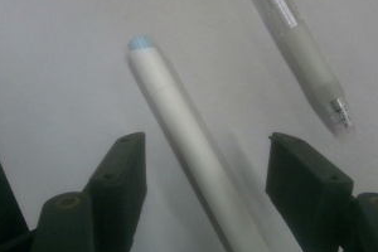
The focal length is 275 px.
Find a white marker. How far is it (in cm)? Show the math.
Position in the image: (193, 153)
Opposite edges: (191, 171), (216, 156)
Apparent span = sqrt((216 - 191)^2 + (171 - 156)^2) = 29 px
True span: about 1.3 cm
Depth = focal length * true span / apparent span = 275 * 1.3 / 29 = 12.3 cm
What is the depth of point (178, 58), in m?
0.135
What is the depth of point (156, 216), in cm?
12.2
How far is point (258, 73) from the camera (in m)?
0.134
